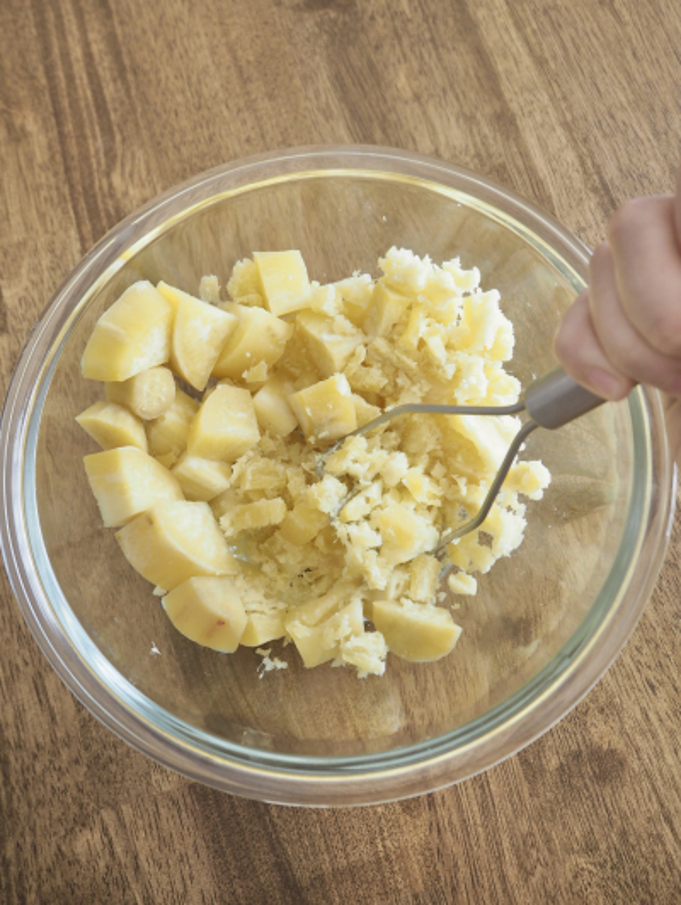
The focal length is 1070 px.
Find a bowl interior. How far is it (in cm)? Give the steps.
Pixel: (501, 601)
Endpoints: (240, 744), (455, 193)
Apparent size = √((455 - 240)² + (744 - 193)²) = 591 px
Physical size ≈ 21.9 cm
Distance from the camera = focal length × physical size / apparent size = 1070 × 21.9 / 591 = 39.6 cm
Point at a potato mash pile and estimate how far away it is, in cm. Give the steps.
Pixel: (268, 443)
Endpoints: (84, 412), (540, 497)
Apparent size = √((540 - 84)² + (497 - 412)²) = 464 px
Physical size ≈ 16.9 cm
Distance from the camera = focal length × physical size / apparent size = 1070 × 16.9 / 464 = 39.0 cm
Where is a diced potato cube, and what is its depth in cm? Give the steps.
Pixel: (176, 545)
Endpoints: (116, 538), (228, 550)
Apparent size = √((228 - 116)² + (550 - 538)²) = 113 px
Physical size ≈ 4.0 cm
Distance from the camera = focal length × physical size / apparent size = 1070 × 4.0 / 113 = 37.9 cm
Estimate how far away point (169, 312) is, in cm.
38.7
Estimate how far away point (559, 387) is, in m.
0.303
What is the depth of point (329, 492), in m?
0.376
